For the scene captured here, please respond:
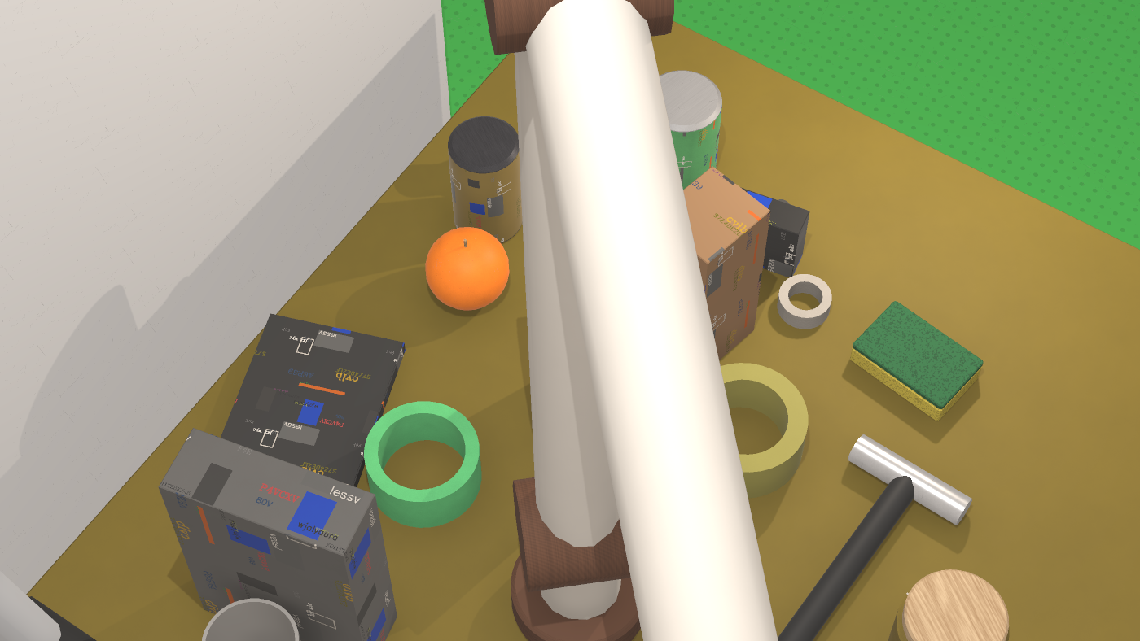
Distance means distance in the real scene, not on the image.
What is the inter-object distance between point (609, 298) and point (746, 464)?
2.330ft

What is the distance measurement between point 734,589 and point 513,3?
0.326 meters

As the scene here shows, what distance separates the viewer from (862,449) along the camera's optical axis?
173.2cm

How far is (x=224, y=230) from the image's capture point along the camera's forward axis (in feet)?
6.895

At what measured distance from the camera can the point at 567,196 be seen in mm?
1035

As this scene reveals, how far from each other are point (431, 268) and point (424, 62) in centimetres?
58.3

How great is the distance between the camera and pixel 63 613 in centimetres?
167.5

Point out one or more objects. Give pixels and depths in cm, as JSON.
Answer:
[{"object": "can", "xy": [486, 176], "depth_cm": 178.8}, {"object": "book", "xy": [314, 395], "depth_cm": 177.7}]

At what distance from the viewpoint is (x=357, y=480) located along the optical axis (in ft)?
5.706

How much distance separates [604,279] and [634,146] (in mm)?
72

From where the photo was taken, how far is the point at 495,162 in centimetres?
178.5

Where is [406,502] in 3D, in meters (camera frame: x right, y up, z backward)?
(-0.139, -0.155, -1.682)

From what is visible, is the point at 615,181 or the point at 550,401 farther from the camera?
the point at 550,401

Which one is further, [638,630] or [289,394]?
[289,394]

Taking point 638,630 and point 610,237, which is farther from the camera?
point 638,630

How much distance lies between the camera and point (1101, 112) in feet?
9.177

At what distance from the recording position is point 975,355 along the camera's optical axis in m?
1.783

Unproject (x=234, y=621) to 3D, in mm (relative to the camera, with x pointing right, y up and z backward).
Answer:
(-273, -245, -1601)
